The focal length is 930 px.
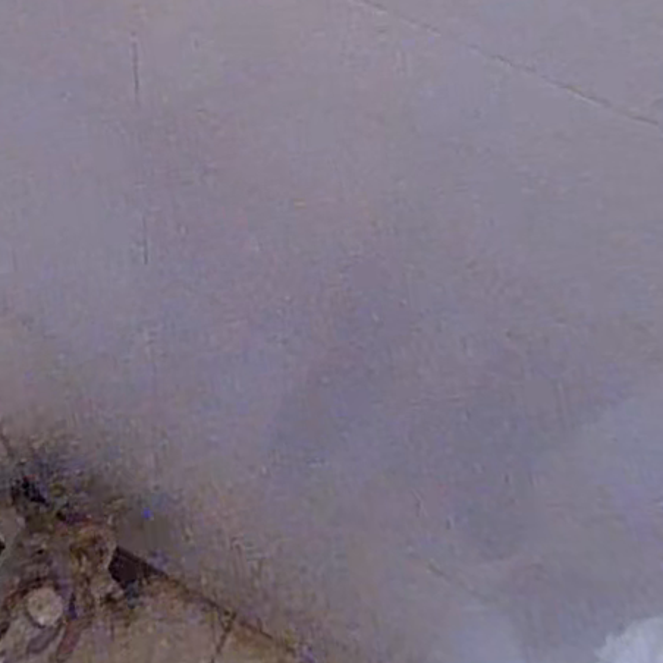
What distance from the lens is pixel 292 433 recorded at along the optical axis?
65.37 inches

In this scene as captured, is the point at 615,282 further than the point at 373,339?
No

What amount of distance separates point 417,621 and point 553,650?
21.5 centimetres

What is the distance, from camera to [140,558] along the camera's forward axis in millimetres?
1621

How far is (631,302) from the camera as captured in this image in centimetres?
133.3

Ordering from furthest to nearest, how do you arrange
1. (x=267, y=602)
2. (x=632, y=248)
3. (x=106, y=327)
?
(x=267, y=602), (x=106, y=327), (x=632, y=248)

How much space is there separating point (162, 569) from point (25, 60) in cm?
89.8

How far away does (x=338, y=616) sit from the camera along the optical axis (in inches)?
66.75

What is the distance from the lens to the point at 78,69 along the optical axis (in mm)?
1317

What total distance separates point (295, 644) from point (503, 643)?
345 millimetres

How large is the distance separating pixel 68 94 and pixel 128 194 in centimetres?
19.0

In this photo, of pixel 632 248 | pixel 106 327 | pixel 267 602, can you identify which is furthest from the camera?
pixel 267 602

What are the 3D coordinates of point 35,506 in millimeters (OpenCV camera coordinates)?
(-489, 286, 1534)

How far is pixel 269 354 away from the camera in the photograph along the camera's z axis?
1615 millimetres

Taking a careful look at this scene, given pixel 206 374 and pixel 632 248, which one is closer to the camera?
pixel 632 248

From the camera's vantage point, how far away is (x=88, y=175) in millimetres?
1420

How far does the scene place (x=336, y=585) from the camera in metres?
1.696

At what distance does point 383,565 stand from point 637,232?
73.5cm

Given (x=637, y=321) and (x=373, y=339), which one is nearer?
(x=637, y=321)

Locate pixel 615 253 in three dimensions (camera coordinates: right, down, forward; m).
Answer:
(0.375, -0.111, 1.314)

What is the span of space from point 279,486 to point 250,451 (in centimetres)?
8.1

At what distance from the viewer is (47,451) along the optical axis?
60.08 inches

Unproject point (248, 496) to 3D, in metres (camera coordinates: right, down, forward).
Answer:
(-0.151, 0.283, 1.676)
